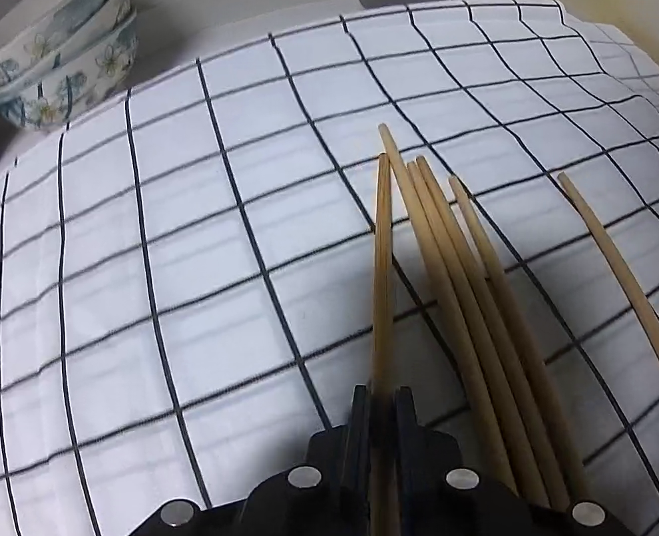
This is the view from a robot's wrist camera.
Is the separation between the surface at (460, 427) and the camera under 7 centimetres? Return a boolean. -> False
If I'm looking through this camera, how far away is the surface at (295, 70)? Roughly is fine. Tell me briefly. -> About 22 centimetres from the camera.
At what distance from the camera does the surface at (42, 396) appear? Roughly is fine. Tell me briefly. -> 13 centimetres or so.
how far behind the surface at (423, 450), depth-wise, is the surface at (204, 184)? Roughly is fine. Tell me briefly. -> The surface at (204, 184) is farther by 10 centimetres.
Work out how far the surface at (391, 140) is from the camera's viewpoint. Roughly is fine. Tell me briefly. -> It's roughly 19 centimetres from the lens.
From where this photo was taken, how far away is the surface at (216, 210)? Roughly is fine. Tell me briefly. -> Depth: 18 centimetres.
